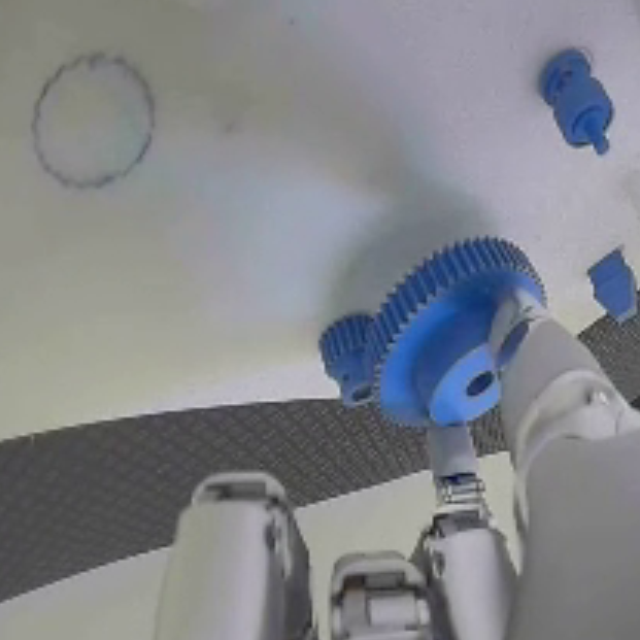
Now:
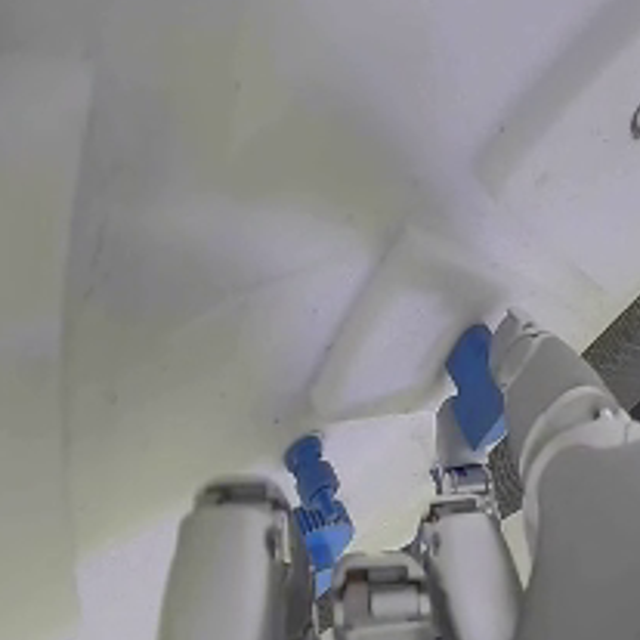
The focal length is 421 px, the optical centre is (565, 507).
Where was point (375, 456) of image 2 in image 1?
[587, 177]
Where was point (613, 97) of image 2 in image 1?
out of view
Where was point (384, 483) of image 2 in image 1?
[558, 243]
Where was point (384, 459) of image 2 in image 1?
[586, 195]
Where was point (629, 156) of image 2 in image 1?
out of view
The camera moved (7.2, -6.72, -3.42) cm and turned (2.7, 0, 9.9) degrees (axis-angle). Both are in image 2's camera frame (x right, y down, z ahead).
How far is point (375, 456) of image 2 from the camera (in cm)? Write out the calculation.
Same point in image 1: (587, 177)
Lens distortion: too large to triangulate
Depth by eye ~ 16.6 cm
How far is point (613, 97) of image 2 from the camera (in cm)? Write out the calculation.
Same point in image 1: out of view, so can't triangulate
Depth by eye ~ 8.1 cm
